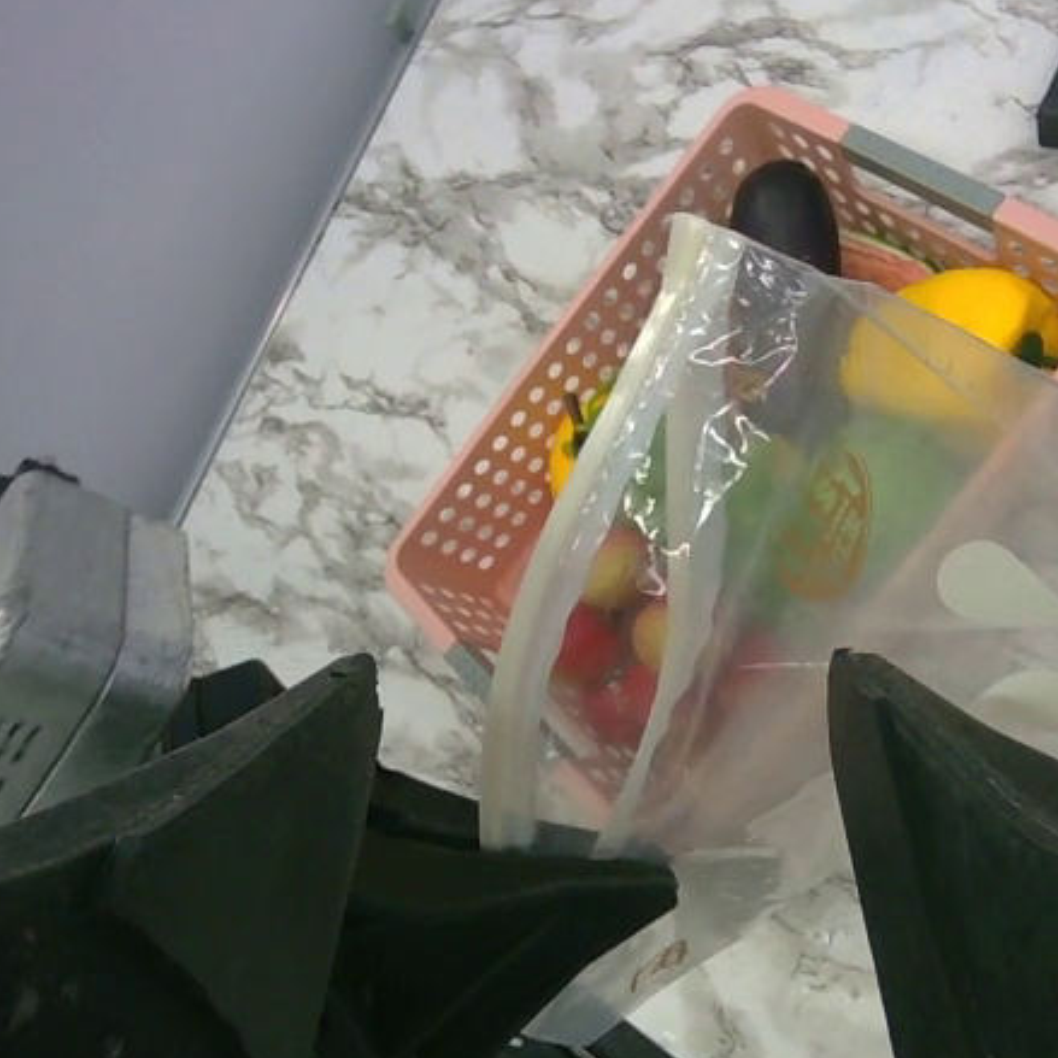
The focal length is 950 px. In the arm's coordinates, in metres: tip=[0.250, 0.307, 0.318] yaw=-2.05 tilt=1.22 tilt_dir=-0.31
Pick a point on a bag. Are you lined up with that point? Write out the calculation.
Bag: pixel (815, 471)
Spot straight below the gripper: (755, 731)
Offset right in the picture ≈ 0.025 m
Offset up in the picture ≈ 0.045 m
Picture right, in the arm's axes = (cos(yaw), sin(yaw)) = (cos(-2.05), sin(-2.05)) = (-0.461, -0.887)
Picture up, in the arm's axes = (-sin(yaw), cos(yaw)) = (0.887, -0.461)
Move = offset right × picture right + offset up × picture up = 0.025 × (-0.461, -0.887) + 0.045 × (0.887, -0.461) = (0.028, -0.043) m
Goal = tip + move = (0.250, 0.307) + (0.028, -0.043) = (0.278, 0.264) m
Length of the move = √(0.028² + (-0.043)²) = 0.051 m
Lined up (within 0.02 m)? 0.051 ≥ 0.02, so no
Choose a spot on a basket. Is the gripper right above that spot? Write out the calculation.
Basket: pixel (461, 550)
Spot straight below the gripper: (755, 731)
Offset right in the picture ≈ -0.219 m
Offset up in the picture ≈ 0.129 m
Picture right, in the arm's axes = (cos(yaw), sin(yaw)) = (cos(-2.05), sin(-2.05)) = (-0.461, -0.887)
Picture up, in the arm's axes = (-sin(yaw), cos(yaw)) = (0.887, -0.461)
Move = offset right × picture right + offset up × picture up = -0.219 × (-0.461, -0.887) + 0.129 × (0.887, -0.461) = (0.215, 0.135) m
Goal = tip + move = (0.250, 0.307) + (0.215, 0.135) = (0.465, 0.442) m
Length of the move = √(0.215² + 0.135²) = 0.254 m
Lined up (within 0.02 m)? 0.254 ≥ 0.02, so no
